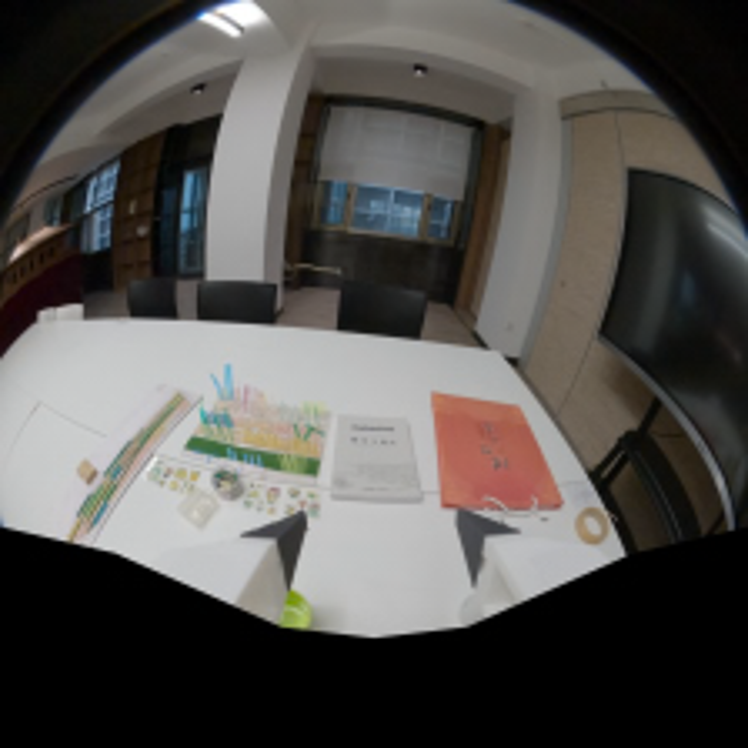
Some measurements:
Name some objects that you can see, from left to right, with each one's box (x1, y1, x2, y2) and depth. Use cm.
black chair: [127, 277, 177, 321]; 150.2 cm
sticker sheet: [144, 457, 321, 528]; 47.2 cm
colorful illustrated card: [184, 364, 331, 481]; 59.0 cm
black chair: [197, 280, 277, 324]; 138.8 cm
tape roll: [210, 468, 244, 501]; 45.0 cm
green round object: [280, 591, 311, 631]; 29.5 cm
white window blind: [321, 107, 474, 200]; 339.6 cm
white book: [331, 414, 424, 504]; 58.2 cm
black chair: [337, 280, 427, 341]; 166.3 cm
orange paper bag: [431, 394, 564, 511]; 64.3 cm
tape roll: [574, 508, 611, 544]; 46.0 cm

